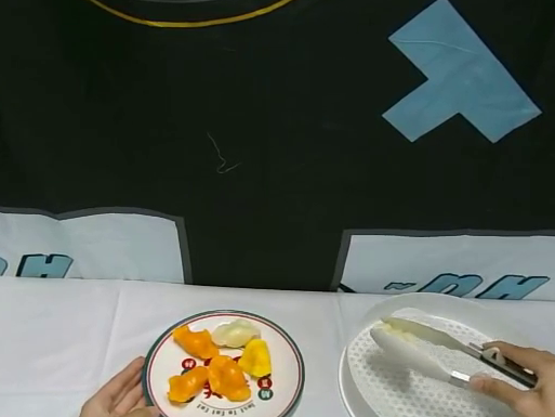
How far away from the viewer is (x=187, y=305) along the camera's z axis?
67.3cm

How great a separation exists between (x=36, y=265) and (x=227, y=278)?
0.250 m

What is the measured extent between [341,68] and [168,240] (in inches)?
12.59

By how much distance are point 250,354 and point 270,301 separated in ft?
0.355

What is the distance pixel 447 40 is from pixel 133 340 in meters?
0.487

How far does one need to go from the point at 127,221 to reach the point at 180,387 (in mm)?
218

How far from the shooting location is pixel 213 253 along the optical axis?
25.87 inches

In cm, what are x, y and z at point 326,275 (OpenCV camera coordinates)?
(6.3, 9.6, 67.7)

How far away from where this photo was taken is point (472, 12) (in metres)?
0.427

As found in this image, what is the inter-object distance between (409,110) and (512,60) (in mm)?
95

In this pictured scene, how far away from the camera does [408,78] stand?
1.544 feet

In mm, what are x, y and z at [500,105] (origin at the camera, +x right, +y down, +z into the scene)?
(206, -106, 494)

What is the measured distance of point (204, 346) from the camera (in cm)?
59.8

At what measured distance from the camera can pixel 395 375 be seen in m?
0.605

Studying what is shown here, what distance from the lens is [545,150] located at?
0.538 metres

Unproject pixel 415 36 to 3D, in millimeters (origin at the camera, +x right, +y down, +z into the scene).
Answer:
(113, -158, 441)

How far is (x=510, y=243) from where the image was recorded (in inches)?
25.57

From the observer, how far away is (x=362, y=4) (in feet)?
1.386
